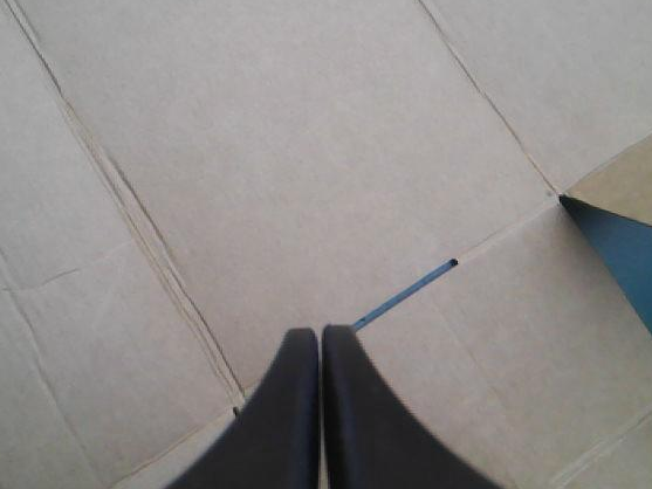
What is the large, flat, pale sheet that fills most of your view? It looks like a flattened piece of cardboard.
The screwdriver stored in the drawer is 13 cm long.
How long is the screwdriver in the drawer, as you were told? The screwdriver in the drawer is 13 cm long.
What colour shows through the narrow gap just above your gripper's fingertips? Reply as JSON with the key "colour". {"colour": "blue"}
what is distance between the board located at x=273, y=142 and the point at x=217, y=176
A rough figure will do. About 3 cm.
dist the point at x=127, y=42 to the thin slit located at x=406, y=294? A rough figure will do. About 18 cm.
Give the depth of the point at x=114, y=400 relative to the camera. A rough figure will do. About 25 cm.
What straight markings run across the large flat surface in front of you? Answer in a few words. fold lines and creases
